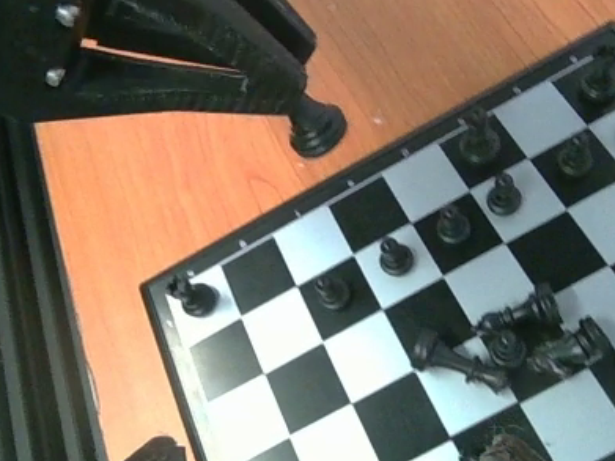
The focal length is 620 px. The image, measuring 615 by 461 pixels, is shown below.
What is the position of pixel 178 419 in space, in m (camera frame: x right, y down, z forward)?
(-0.065, 0.095, 0.310)

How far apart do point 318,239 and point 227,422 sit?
0.097 meters

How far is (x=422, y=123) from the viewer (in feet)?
1.098

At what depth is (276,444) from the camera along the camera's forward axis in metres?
0.273

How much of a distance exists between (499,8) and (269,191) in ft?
0.547

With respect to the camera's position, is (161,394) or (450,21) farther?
(450,21)

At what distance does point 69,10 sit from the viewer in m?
0.139

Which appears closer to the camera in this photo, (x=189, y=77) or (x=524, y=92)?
(x=189, y=77)

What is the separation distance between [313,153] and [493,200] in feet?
0.407

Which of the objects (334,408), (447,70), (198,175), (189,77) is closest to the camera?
(189,77)

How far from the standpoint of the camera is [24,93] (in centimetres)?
15.9

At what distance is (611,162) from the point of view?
0.908 feet

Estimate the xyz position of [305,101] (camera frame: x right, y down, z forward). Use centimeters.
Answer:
(0.0, -3.7, 18.0)

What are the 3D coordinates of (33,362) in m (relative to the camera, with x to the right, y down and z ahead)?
(-0.158, 0.076, 0.356)

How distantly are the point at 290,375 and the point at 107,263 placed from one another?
14.2 centimetres

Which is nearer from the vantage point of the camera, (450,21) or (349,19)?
(450,21)

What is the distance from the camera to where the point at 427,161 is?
1.003 ft

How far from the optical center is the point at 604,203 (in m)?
0.270

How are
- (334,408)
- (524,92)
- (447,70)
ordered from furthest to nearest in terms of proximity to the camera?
(447,70), (524,92), (334,408)

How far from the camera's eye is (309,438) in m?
0.269

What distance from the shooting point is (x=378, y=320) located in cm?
28.0

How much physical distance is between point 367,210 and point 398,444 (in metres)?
0.112

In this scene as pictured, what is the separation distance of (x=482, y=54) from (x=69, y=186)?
26.3 centimetres
